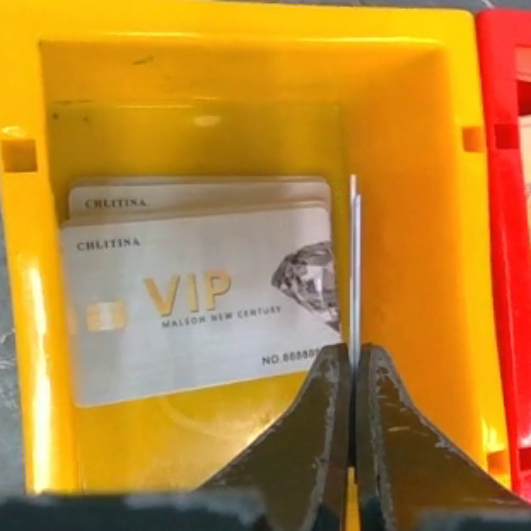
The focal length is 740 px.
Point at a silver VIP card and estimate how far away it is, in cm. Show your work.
Position in the image: (200, 287)
Edge pixels: (194, 214), (209, 386)
Span in pixels = √((209 - 194)² + (386 - 214)²) = 173 px
Real span ≈ 5.4 cm
Depth = focal length × real span / span in pixels = 740 × 5.4 / 173 = 23.1 cm
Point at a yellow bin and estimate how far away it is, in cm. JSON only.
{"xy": [144, 86], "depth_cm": 21.1}
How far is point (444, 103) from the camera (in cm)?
19.8
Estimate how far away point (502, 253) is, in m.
0.201
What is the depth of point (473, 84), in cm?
19.7
